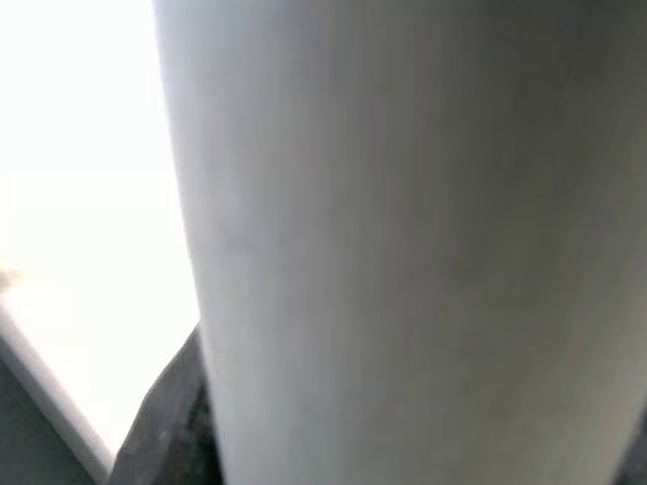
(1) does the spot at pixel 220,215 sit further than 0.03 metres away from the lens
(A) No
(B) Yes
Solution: (B)
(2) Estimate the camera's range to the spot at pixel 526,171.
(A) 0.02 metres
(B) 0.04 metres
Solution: (B)
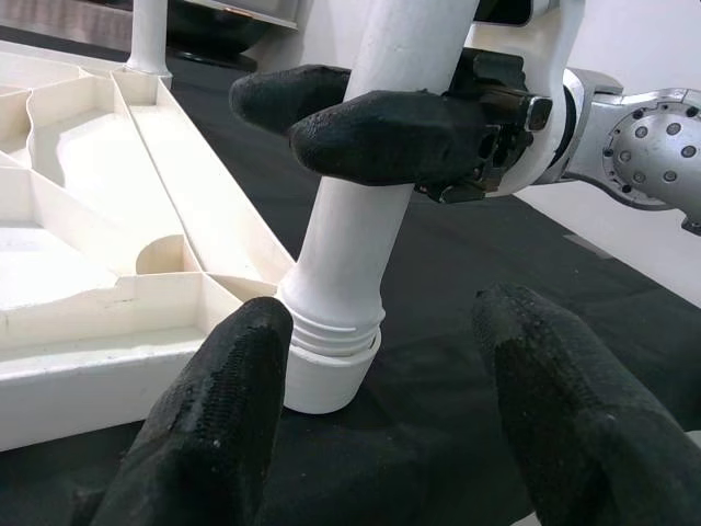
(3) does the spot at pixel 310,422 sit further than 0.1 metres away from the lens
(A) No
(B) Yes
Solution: (B)
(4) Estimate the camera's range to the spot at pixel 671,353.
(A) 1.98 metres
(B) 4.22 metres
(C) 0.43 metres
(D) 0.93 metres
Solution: (C)
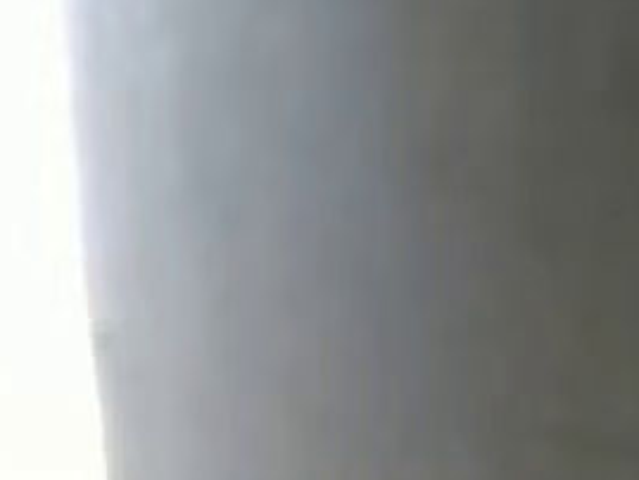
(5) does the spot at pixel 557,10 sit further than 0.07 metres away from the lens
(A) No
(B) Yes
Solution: (A)
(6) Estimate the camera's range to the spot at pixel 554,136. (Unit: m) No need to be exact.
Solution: 0.04 metres
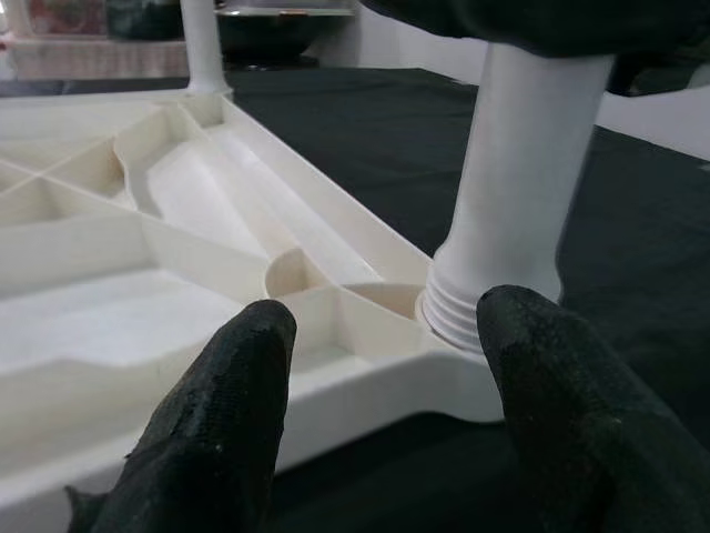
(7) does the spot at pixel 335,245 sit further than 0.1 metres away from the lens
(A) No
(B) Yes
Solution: (B)
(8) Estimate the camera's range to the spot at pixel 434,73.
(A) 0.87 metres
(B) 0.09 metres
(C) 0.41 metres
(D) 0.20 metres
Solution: (A)
